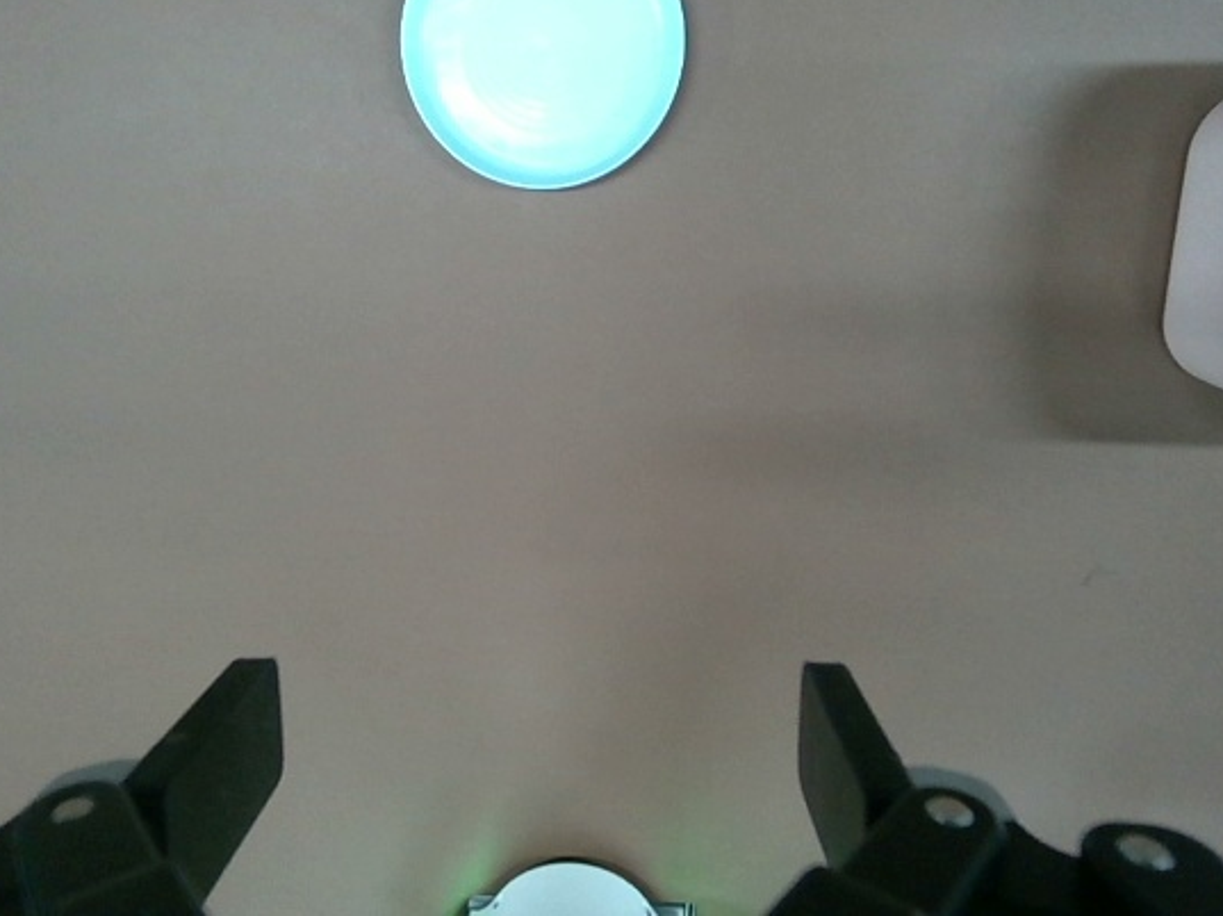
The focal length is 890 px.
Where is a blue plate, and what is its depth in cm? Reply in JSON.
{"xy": [545, 10], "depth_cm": 57.9}
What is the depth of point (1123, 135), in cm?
58.6
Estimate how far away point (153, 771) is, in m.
0.12
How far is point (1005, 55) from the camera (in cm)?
57.9
